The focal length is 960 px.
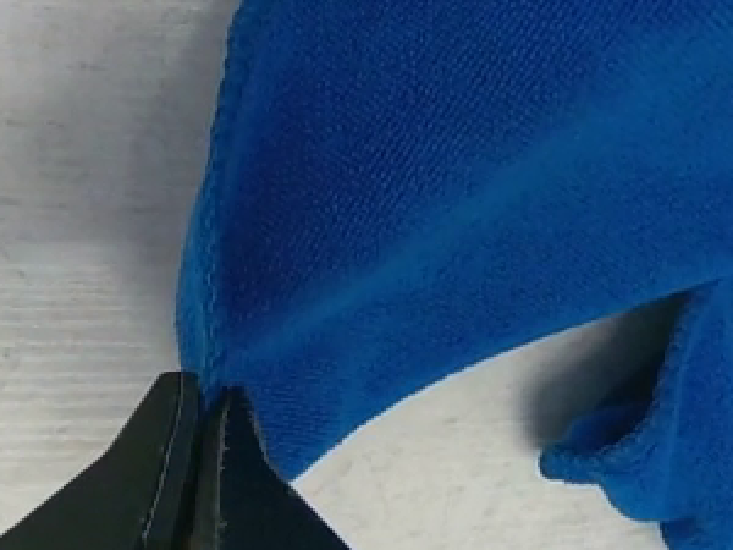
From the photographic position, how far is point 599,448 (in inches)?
9.07

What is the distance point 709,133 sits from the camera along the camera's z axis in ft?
0.619

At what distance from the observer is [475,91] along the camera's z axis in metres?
0.172

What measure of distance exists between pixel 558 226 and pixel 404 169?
0.116 ft

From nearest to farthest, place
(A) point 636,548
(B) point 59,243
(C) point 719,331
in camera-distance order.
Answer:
(B) point 59,243
(C) point 719,331
(A) point 636,548

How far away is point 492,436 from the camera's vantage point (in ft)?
0.779

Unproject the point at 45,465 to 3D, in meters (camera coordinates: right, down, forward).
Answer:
(-0.069, 0.041, 0.199)

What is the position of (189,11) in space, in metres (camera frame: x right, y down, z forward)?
(-0.030, -0.044, 0.158)

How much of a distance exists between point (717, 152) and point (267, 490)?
12.9 cm

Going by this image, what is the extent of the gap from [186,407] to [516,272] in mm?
85

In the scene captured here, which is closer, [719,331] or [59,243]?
[59,243]

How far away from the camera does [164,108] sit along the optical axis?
0.544ft

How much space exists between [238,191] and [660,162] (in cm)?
8.0

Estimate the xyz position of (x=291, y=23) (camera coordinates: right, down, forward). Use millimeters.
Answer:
(-13, -42, 162)

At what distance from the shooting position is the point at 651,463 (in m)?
0.233

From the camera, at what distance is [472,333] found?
0.193m

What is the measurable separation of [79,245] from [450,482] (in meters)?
0.116

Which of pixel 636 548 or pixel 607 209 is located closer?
pixel 607 209

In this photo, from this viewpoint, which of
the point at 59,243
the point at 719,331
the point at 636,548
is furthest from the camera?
the point at 636,548

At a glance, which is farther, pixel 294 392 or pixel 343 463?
pixel 343 463

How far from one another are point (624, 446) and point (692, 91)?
84mm

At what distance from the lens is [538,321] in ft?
0.645

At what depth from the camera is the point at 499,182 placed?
0.589ft
